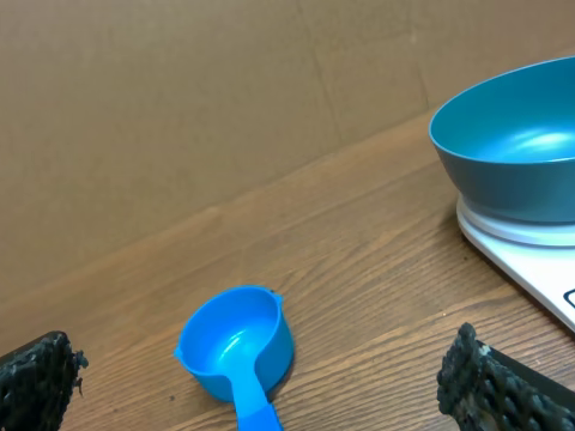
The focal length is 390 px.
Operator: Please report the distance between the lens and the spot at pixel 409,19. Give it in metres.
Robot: 0.564 metres
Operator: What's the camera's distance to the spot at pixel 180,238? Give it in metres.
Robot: 0.558 metres
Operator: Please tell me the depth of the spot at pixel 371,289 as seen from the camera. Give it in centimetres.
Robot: 34.2 centimetres
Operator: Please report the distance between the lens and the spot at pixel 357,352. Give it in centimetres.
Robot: 29.2 centimetres
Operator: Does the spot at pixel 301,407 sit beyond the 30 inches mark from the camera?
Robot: no
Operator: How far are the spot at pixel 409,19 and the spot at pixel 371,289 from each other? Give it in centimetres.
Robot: 42.1 centimetres
